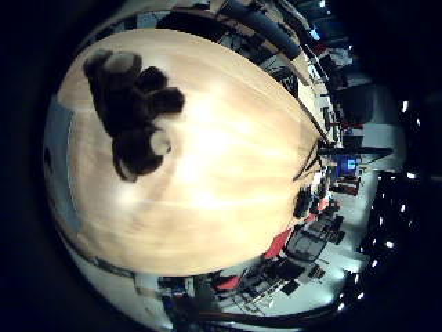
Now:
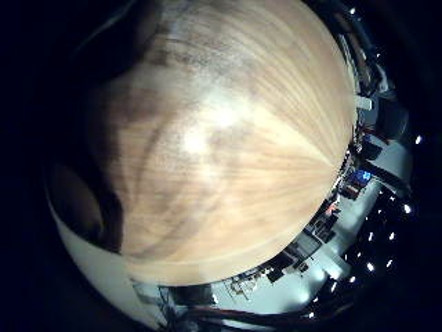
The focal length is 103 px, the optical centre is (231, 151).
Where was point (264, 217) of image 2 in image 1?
[211, 168]
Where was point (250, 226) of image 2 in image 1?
[205, 171]
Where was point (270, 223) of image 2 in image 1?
[218, 175]
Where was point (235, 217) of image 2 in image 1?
[196, 162]
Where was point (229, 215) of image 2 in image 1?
[193, 159]
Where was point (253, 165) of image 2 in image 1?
[198, 141]
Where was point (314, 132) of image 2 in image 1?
[225, 130]
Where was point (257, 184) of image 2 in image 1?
[201, 148]
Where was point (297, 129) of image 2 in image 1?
[213, 130]
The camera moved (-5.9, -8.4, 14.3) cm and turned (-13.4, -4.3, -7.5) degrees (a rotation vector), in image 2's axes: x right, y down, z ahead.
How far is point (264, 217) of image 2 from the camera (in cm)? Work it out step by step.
In image 1: (211, 168)
Lens distortion: too large to triangulate
Estimated depth ≈ 8.6 cm
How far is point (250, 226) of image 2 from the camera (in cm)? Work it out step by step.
In image 1: (205, 171)
Lens distortion: too large to triangulate
Estimated depth ≈ 8.2 cm
